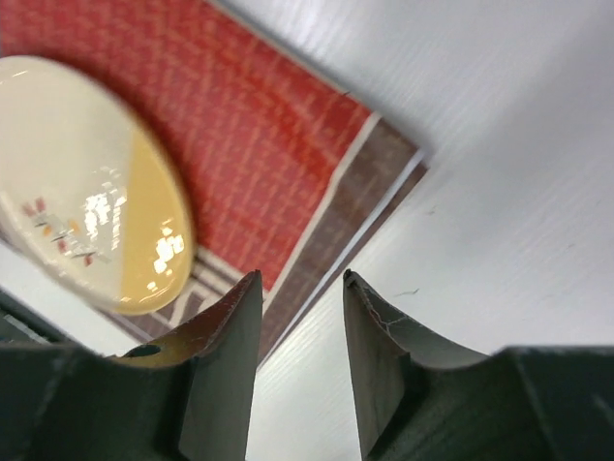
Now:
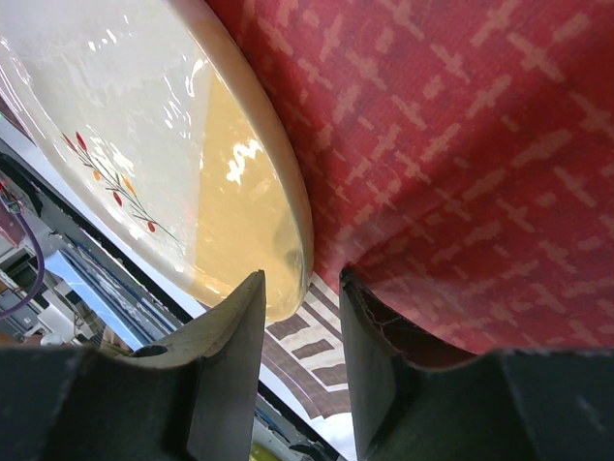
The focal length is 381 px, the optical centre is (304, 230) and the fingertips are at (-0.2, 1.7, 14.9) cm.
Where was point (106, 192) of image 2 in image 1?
[50, 244]
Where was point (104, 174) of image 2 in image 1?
[55, 227]
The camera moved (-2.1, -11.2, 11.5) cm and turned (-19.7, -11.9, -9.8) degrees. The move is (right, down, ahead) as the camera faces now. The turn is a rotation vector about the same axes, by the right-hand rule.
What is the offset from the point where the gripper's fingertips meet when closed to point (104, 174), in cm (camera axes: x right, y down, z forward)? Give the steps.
Same point in image 1: (55, 227)
Lens distortion: small
With the camera's turn undone = (55, 227) rotated by (19.7, 11.9, 9.8) degrees = (156, 62)
Disparity in y = 62 - 174 = -112 px
Pixels from centre = 62 - 230 = -168 px
Depth = (focal length * move down - pixels from centre * move ahead) / disparity = (381 * (-11.2) - (-168) * 11.5) / (-112) = (-4267.2 - (-1932)) / (-112) = -2335.2 / (-112) = 20.8 cm
Right of the camera = (x - centre x) * depth / focal length = (104 - 304) * 20.8 / 381 = -10.9 cm
Down from the camera = (y - centre y) * depth / focal length = (174 - 230) * 20.8 / 381 = -3.1 cm
Offset = (right, down, depth) - fingertips = (-10.9, -3.1, 20.8) - (-0.2, 1.7, 14.9) = (-10.7, -4.8, 5.9) cm
If I closed now, would that point be between the fingertips? no
